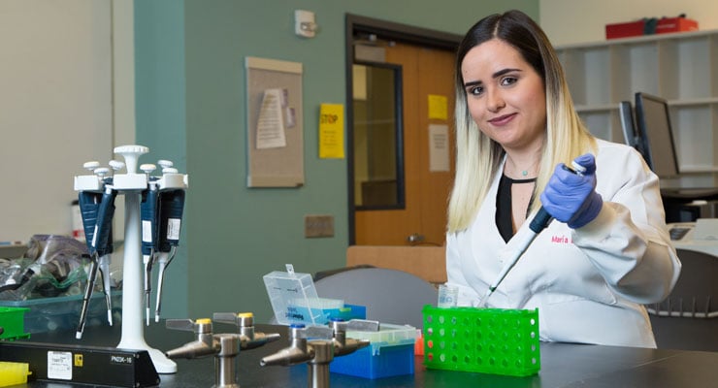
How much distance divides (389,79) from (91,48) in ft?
5.63

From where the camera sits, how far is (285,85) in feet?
12.8

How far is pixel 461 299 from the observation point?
195 centimetres

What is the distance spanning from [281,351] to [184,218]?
2.57m

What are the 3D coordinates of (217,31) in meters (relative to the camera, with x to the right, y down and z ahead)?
(-0.59, -0.68, 3.65)

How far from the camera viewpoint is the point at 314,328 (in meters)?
1.09

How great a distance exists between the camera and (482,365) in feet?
4.15

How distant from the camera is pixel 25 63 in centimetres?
327

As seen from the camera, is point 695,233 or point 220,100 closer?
point 695,233

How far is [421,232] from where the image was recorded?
4.81 m

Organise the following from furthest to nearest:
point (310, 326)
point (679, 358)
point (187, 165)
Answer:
point (187, 165)
point (679, 358)
point (310, 326)

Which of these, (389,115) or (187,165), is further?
(389,115)

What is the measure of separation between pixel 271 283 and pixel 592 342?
68 cm

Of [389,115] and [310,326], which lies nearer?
[310,326]

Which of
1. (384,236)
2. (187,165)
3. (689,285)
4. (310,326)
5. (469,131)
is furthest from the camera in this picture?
(384,236)

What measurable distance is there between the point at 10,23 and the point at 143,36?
58 centimetres

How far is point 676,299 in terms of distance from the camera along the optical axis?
2.94 meters

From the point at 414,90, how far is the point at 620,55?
1.59 metres

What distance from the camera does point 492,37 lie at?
6.18ft

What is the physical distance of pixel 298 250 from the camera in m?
3.97

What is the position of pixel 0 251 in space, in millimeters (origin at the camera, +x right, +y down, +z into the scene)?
(-1281, 206, 3102)

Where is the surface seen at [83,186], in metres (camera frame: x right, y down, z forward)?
(-0.41, -0.01, 1.29)

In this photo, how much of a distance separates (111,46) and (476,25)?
6.95ft
